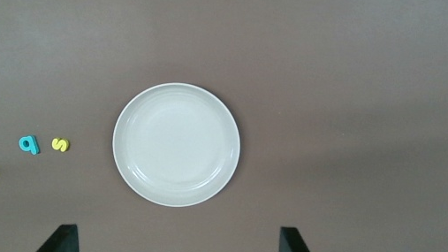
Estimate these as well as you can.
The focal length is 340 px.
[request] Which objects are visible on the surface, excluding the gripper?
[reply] A plate and two letter-shaped pieces.
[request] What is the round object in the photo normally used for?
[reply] Serving or holding food.
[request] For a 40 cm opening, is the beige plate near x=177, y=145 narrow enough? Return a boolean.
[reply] true
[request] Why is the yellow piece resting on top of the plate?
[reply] The yellow piece is not on the plate; it lies on the surface to the left of it.
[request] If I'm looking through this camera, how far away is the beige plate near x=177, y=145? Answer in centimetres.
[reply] 55.4 cm
